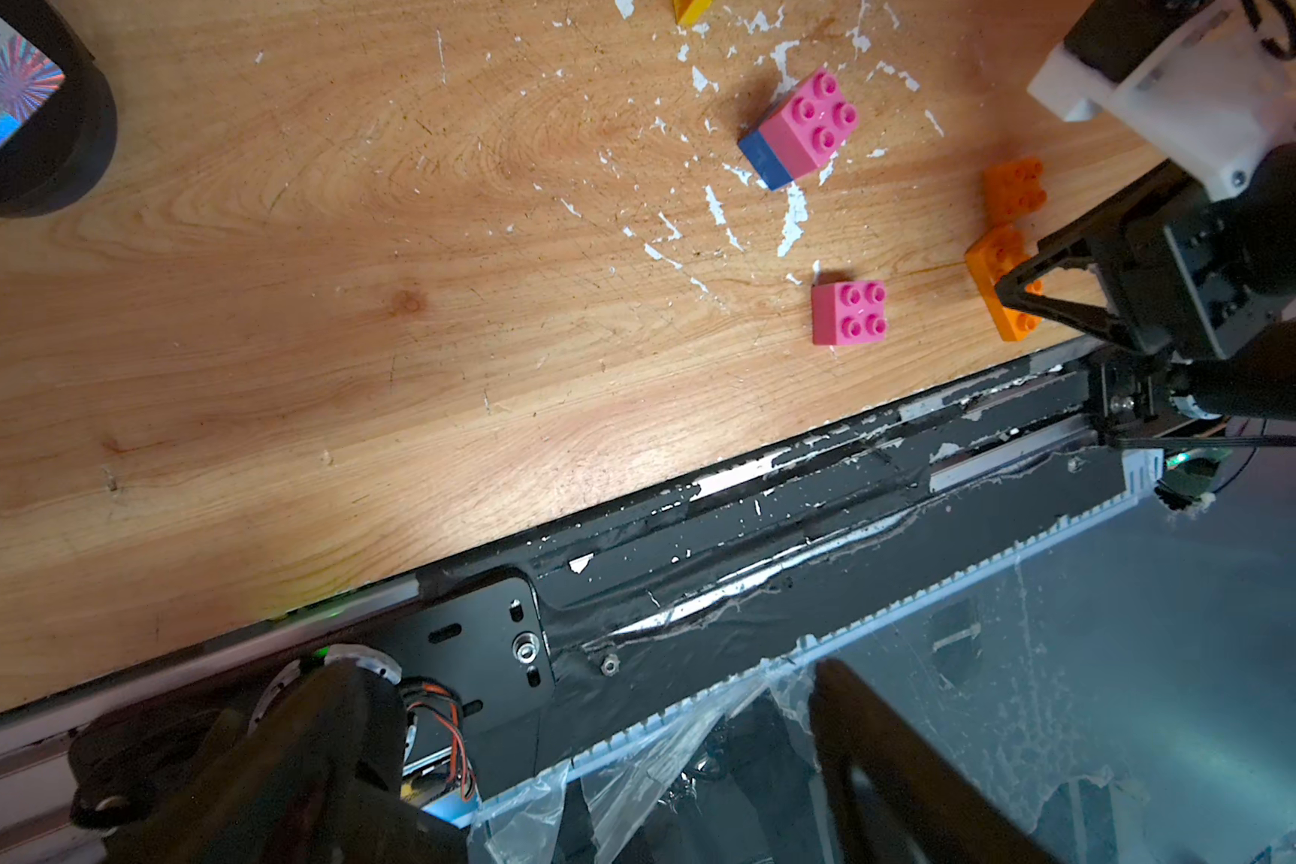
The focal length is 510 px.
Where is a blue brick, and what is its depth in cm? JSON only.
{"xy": [757, 152], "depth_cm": 26.2}
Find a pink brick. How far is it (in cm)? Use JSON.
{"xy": [847, 305], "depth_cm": 27.1}
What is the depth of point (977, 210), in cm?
31.2
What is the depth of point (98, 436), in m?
0.207
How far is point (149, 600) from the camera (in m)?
0.217
